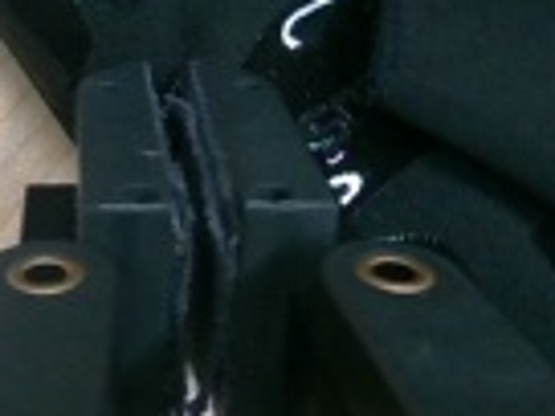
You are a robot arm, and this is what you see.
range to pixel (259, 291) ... 8.4 cm
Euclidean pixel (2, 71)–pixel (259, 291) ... 4.6 cm
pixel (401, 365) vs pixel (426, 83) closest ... pixel (401, 365)
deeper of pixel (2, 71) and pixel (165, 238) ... pixel (2, 71)
